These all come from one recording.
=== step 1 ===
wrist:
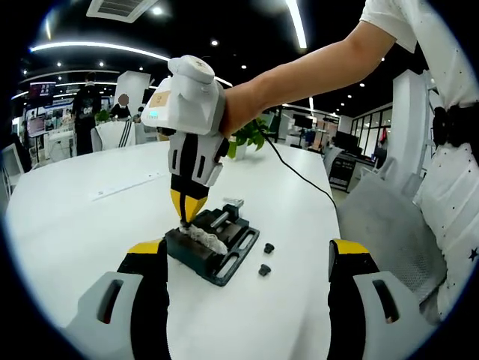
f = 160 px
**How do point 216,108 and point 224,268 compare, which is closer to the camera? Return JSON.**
{"value": "point 216,108"}

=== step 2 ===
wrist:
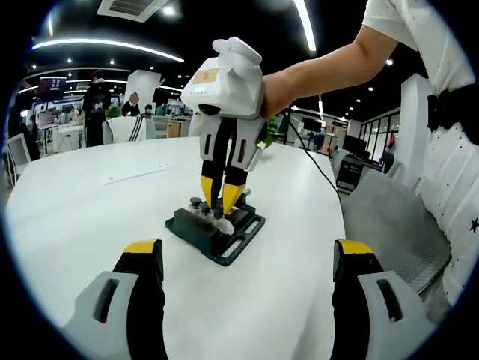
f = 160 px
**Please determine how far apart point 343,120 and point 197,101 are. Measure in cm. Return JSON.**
{"value_cm": 686.0}

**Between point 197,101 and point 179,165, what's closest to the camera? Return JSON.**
{"value": "point 197,101"}

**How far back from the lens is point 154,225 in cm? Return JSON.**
{"value_cm": 24.9}

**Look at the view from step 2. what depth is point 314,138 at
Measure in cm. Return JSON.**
{"value_cm": 423.8}

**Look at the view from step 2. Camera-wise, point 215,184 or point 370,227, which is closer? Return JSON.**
{"value": "point 215,184"}

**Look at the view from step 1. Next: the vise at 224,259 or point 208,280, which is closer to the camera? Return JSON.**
{"value": "point 208,280"}

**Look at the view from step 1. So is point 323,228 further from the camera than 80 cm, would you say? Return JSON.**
{"value": false}

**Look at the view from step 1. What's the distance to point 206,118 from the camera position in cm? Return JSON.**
{"value_cm": 14.3}

